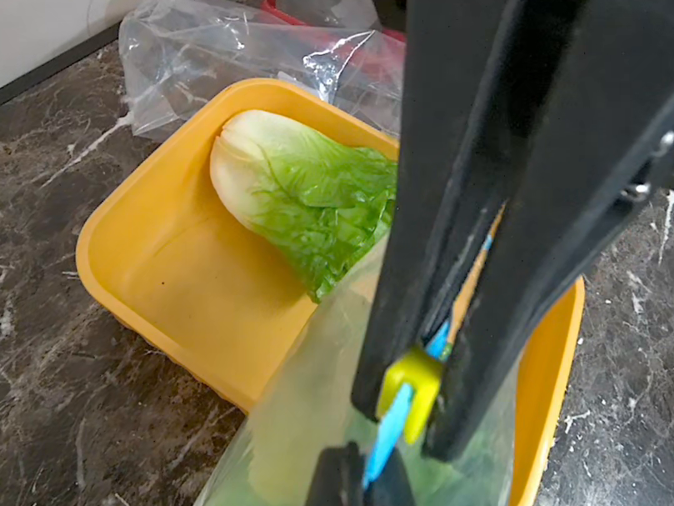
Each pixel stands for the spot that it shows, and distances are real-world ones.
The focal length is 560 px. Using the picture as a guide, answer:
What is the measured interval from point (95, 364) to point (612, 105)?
17.04 inches

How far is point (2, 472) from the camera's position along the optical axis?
402 millimetres

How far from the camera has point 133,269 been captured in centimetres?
46.8

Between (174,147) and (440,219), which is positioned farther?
(174,147)

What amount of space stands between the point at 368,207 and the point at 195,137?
171 millimetres

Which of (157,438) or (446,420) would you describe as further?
(157,438)

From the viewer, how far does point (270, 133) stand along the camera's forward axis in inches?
18.32

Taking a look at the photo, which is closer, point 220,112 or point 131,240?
point 131,240

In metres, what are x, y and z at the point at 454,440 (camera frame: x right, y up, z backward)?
(0.020, -0.029, -0.101)

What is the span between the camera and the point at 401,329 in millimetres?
101

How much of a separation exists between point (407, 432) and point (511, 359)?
21 millimetres

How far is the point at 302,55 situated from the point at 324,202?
0.173m

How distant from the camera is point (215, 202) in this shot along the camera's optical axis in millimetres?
515

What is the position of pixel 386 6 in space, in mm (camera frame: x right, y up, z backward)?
(12, 56, -127)

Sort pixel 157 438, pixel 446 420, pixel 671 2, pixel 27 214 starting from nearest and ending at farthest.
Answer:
pixel 671 2, pixel 446 420, pixel 157 438, pixel 27 214

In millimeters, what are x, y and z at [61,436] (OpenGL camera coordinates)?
(-188, -113, -417)

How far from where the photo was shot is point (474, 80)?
9.2cm

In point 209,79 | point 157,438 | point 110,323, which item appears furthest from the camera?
point 209,79

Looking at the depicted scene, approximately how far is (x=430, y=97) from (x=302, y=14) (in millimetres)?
582

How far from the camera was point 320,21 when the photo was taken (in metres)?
0.621

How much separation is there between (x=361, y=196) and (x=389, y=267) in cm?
31.9

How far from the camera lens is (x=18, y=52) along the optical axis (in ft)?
1.880

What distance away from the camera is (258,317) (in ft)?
1.546
